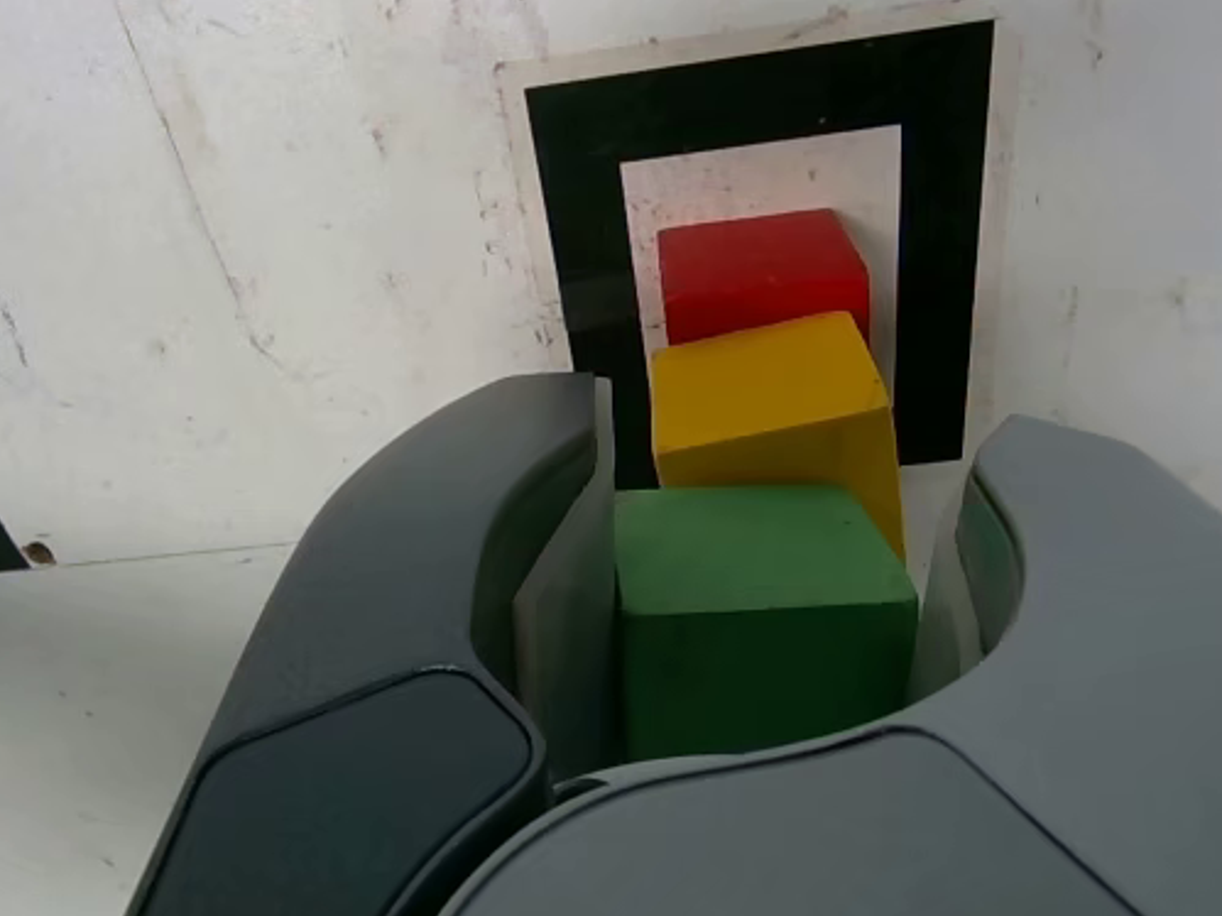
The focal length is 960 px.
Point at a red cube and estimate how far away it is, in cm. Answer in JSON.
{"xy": [738, 273], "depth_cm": 19.4}
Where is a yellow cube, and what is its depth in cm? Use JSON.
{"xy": [775, 405], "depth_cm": 16.3}
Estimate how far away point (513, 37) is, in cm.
19.7
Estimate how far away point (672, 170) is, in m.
0.213
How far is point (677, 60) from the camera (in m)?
0.199
